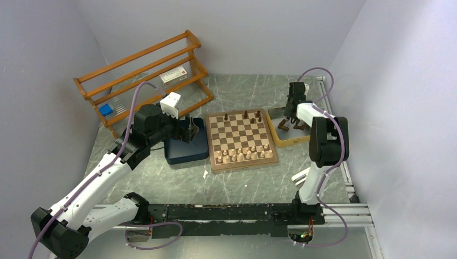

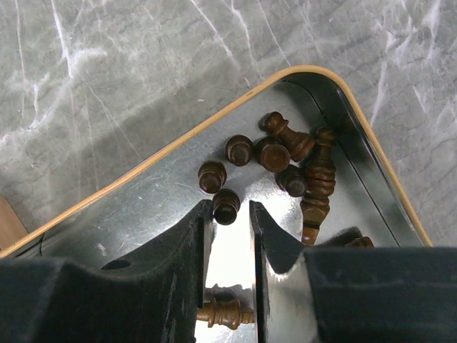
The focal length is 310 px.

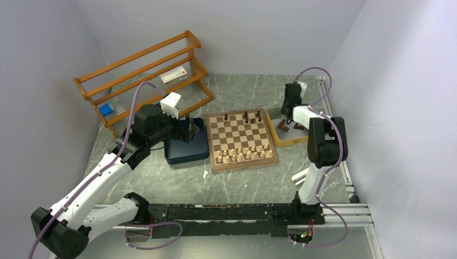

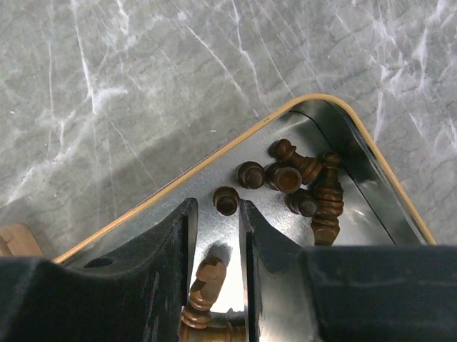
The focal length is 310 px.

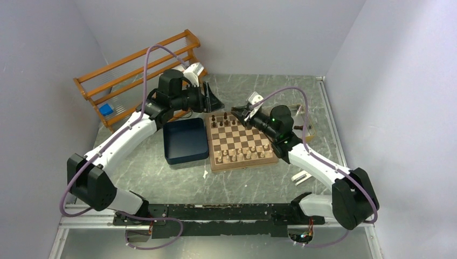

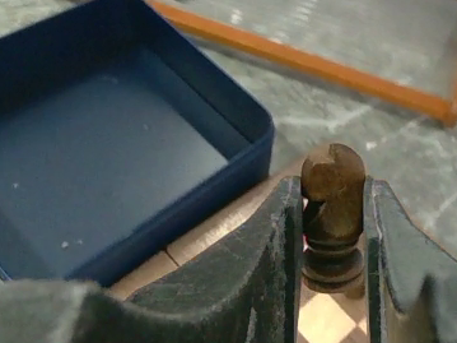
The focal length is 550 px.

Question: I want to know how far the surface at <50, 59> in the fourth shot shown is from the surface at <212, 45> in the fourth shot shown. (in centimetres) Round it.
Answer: about 10 centimetres

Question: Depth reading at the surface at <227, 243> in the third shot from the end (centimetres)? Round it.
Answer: about 19 centimetres

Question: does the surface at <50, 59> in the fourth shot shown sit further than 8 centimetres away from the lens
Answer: yep

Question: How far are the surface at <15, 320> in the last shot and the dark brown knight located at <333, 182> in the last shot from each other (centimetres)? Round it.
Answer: about 11 centimetres

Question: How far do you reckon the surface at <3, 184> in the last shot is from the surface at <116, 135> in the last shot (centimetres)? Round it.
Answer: about 8 centimetres

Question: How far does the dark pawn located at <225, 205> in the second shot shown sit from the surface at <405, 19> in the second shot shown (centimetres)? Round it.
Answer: about 14 centimetres

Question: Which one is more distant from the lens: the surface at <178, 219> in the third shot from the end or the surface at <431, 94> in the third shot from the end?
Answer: the surface at <431, 94> in the third shot from the end

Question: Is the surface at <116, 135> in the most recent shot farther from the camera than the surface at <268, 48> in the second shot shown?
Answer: yep

